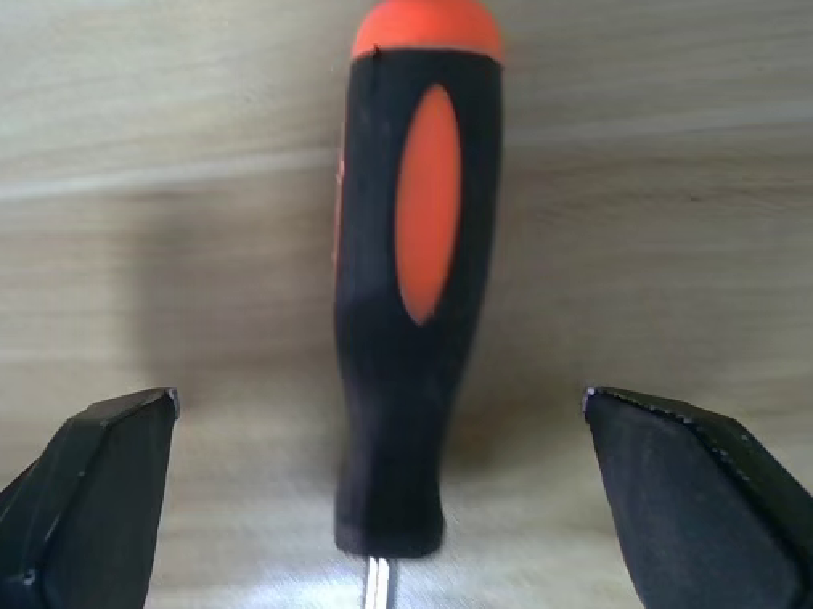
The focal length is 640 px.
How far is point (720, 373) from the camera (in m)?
0.10
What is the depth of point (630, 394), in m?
0.09
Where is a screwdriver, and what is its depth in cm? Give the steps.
Pixel: (421, 137)
Edges: (338, 348), (465, 359)
Apparent size = √((465 - 338)² + (359 - 348)²) = 127 px
Actual size ≈ 1.9 cm
Depth = focal length × actual size / apparent size = 640 × 1.9 / 127 = 9.6 cm
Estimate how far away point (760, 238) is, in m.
0.10
